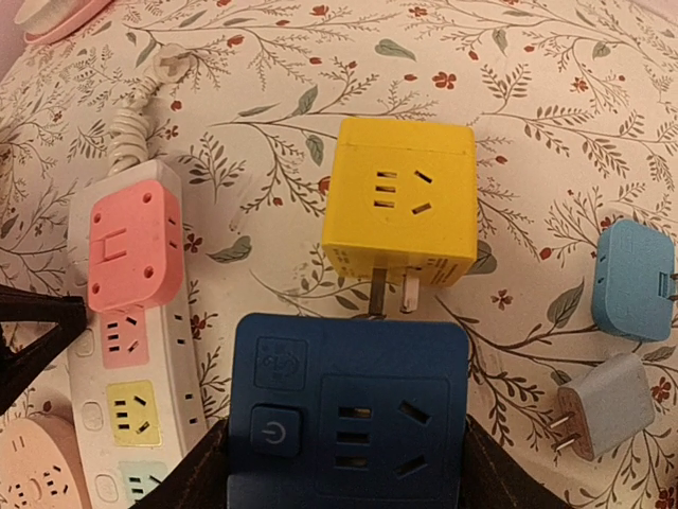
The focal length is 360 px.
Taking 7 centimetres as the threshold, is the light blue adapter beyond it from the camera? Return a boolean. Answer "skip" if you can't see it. True
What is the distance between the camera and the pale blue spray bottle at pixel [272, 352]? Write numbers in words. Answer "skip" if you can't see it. skip
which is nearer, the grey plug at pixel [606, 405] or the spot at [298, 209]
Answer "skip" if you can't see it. The grey plug at pixel [606, 405]
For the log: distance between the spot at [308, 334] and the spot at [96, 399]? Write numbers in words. Fifteen centimetres
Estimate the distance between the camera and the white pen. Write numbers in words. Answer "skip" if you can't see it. skip
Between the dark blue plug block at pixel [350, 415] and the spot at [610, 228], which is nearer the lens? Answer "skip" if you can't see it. The dark blue plug block at pixel [350, 415]
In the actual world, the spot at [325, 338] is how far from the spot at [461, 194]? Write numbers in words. Eight centimetres
